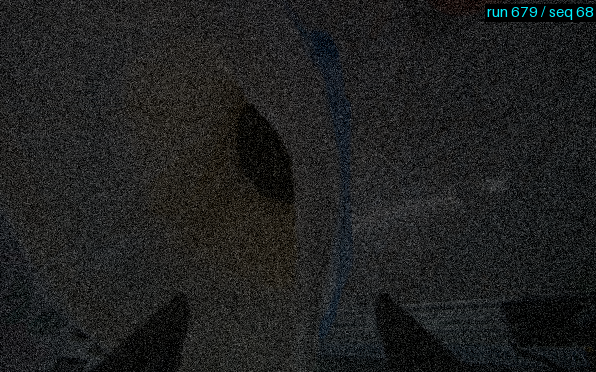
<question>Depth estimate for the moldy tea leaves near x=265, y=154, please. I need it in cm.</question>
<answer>37.0 centimeters</answer>
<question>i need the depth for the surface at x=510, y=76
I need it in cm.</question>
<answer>24.5 centimeters</answer>
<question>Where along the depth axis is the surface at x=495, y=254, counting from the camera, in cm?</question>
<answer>31.1 centimeters</answer>
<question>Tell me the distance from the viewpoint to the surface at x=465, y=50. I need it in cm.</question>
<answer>25.2 centimeters</answer>
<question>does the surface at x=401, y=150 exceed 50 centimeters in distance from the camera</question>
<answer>no</answer>
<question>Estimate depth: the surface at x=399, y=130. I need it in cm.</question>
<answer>30.5 centimeters</answer>
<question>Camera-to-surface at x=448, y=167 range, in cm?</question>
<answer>29.7 centimeters</answer>
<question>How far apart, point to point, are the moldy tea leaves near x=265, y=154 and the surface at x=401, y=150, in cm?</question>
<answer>21.9 centimeters</answer>
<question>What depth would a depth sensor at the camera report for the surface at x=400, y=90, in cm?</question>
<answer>28.9 centimeters</answer>
